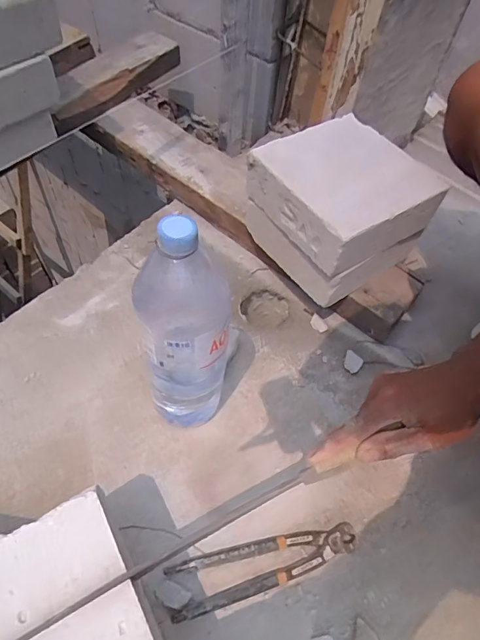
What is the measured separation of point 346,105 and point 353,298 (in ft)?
1.56

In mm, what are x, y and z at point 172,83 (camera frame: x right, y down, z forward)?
(-165, -581, 1054)

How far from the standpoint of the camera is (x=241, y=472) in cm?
55.3

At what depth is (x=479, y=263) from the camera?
2.561ft

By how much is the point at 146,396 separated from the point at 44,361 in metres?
0.16

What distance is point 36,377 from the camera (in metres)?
0.60

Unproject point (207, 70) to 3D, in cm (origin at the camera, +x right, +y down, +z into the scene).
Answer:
(-7.6, -58.6, 100.7)

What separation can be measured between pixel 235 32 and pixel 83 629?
839 mm

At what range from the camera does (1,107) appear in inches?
25.82

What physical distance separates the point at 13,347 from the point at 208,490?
1.144 ft

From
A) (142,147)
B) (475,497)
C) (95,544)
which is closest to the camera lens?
(95,544)

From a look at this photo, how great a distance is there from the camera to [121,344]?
2.121ft

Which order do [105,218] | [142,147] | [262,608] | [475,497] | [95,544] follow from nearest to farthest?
1. [95,544]
2. [262,608]
3. [475,497]
4. [142,147]
5. [105,218]

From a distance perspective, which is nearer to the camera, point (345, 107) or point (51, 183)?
point (345, 107)

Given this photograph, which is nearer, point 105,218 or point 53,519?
point 53,519

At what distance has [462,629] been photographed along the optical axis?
471 millimetres

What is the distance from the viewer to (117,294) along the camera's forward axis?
697mm

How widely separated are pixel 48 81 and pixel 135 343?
448mm

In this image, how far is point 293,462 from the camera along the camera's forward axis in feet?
1.84

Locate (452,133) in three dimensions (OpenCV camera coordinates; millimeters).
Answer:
(280, -245, 565)

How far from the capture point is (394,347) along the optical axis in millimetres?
680

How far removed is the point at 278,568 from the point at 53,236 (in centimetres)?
259.7

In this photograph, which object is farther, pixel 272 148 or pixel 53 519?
pixel 272 148
